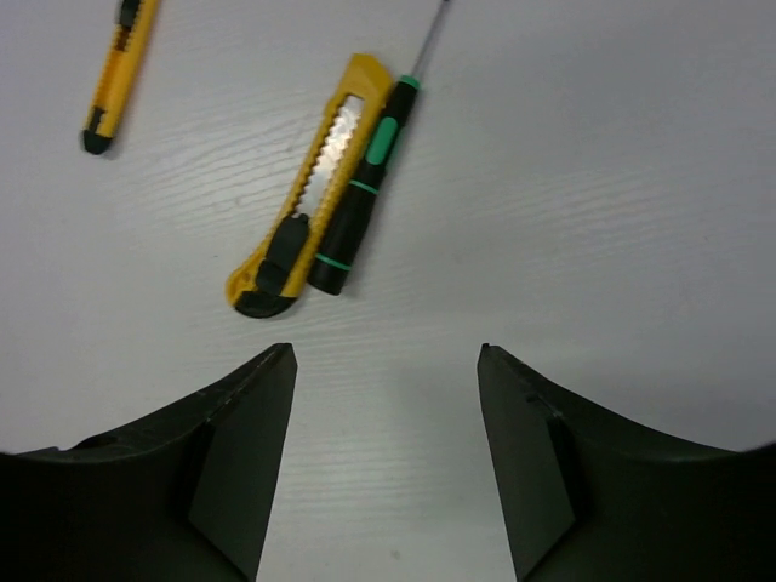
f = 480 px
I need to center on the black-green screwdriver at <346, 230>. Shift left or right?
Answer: Left.
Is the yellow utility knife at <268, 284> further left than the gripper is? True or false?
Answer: True.
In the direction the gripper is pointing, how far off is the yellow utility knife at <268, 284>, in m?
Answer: 0.059 m.
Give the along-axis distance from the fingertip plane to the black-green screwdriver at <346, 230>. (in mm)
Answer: 68 mm.
